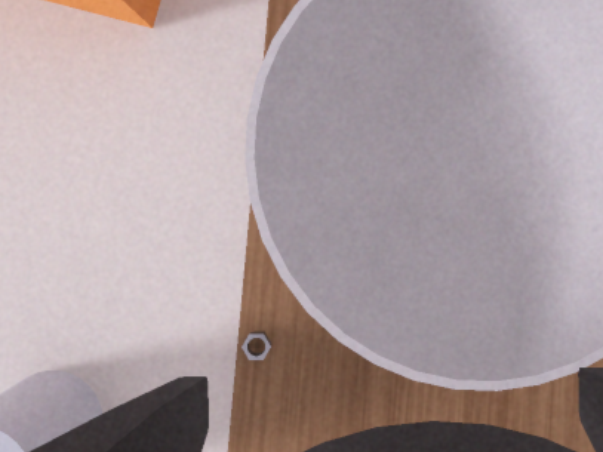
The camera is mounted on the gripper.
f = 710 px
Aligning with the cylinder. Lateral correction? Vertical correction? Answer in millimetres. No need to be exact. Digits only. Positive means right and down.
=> -113, 34
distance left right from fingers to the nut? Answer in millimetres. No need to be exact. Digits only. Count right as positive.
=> -45
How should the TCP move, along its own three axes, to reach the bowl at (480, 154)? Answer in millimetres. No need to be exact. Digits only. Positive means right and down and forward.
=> 41, -45, 130
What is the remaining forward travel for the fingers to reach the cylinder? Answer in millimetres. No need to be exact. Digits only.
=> 58
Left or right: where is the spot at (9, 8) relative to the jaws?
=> left
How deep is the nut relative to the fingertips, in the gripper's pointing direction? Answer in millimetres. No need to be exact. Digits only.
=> 120
